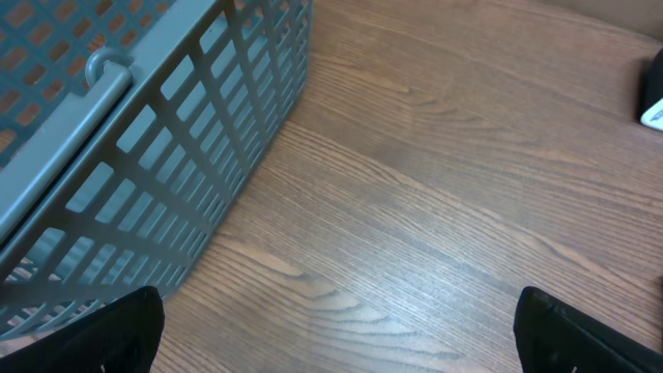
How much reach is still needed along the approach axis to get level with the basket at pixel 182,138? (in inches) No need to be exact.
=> 5
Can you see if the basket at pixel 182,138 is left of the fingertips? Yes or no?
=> Yes
